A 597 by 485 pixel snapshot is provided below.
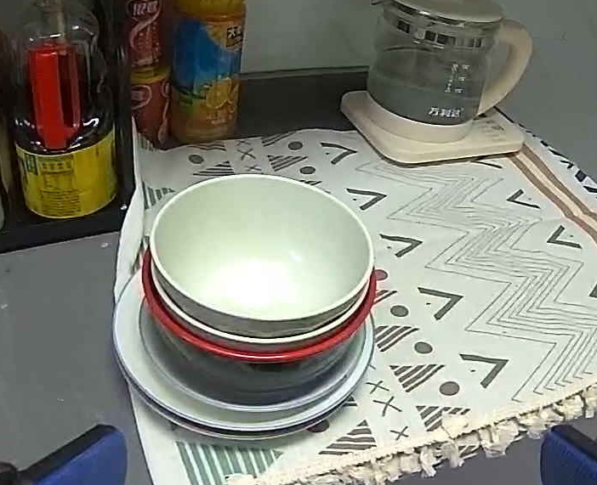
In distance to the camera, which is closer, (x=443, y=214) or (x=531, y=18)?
(x=443, y=214)

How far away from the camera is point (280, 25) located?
2.559ft

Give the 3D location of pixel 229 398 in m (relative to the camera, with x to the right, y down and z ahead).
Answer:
(-0.048, 0.106, 0.420)

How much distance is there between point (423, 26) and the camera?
0.678 metres

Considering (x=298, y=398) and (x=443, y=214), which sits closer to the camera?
(x=298, y=398)

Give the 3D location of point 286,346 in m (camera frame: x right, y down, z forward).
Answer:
(-0.008, 0.064, 0.386)

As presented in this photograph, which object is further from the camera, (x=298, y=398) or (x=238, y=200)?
(x=238, y=200)

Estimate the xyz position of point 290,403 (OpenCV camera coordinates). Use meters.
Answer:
(-0.006, 0.111, 0.429)

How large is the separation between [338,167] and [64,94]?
1.092ft

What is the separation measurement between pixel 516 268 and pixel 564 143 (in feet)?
2.103

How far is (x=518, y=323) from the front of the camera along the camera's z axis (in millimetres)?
576

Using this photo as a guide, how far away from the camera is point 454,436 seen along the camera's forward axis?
18.75 inches

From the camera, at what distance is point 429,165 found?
0.766m

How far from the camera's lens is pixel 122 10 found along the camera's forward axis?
1.692ft

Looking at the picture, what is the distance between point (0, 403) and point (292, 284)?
25.1 cm

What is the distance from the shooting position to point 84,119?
54.9 cm

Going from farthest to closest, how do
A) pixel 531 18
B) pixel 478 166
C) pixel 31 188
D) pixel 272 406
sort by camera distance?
pixel 531 18
pixel 478 166
pixel 31 188
pixel 272 406

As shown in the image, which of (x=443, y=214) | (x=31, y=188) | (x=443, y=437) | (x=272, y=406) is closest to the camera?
(x=272, y=406)

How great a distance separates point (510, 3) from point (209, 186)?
663 millimetres

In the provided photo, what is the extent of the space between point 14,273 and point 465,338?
0.424 meters

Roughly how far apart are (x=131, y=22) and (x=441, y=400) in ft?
1.605

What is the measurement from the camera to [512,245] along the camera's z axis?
664 millimetres

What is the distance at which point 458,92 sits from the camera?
2.362ft
